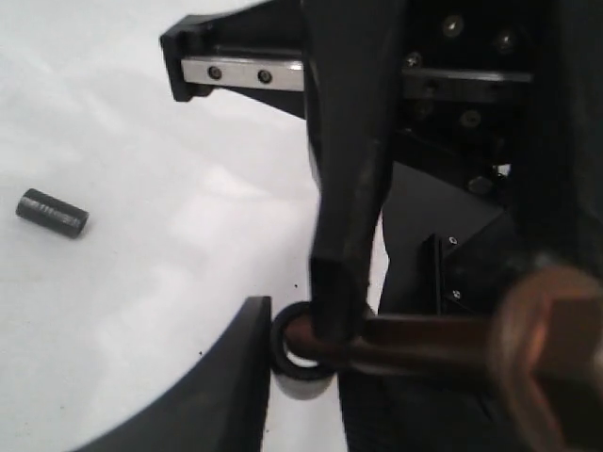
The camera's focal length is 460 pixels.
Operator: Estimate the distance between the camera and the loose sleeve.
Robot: Approximately 0.254 meters.
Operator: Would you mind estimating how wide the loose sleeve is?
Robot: I'd estimate 0.016 meters.
